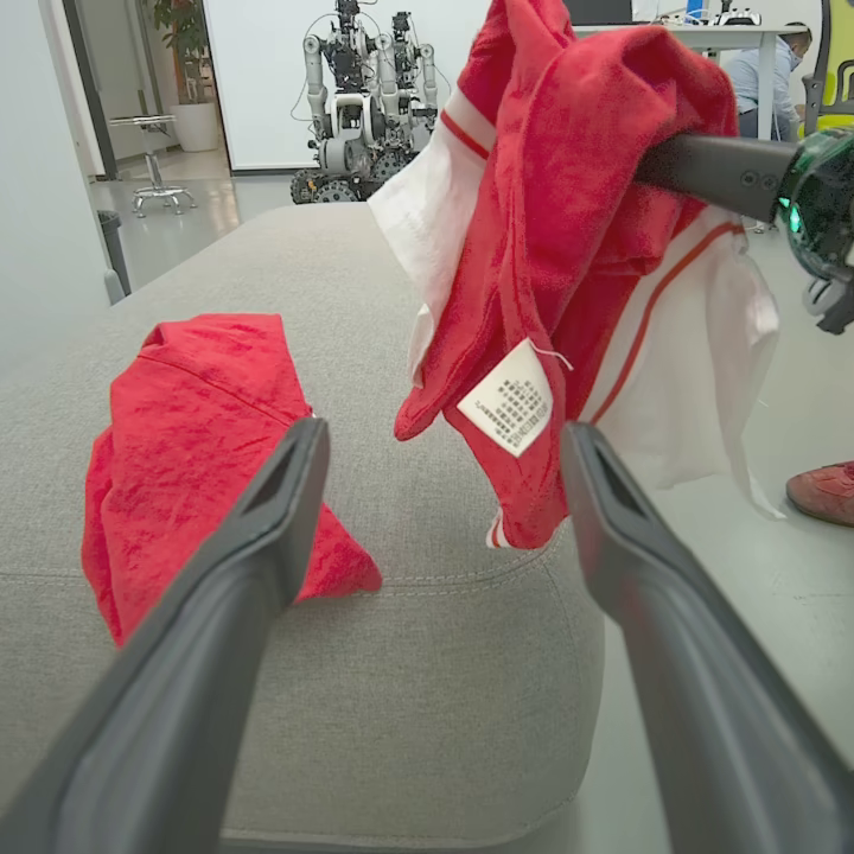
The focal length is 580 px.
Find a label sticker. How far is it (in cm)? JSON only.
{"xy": [508, 405], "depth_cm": 17.0}
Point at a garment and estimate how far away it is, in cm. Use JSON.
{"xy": [208, 401], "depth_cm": 31.7}
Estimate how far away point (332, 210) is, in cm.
112.9
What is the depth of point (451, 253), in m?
0.22
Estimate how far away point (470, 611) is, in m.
0.34
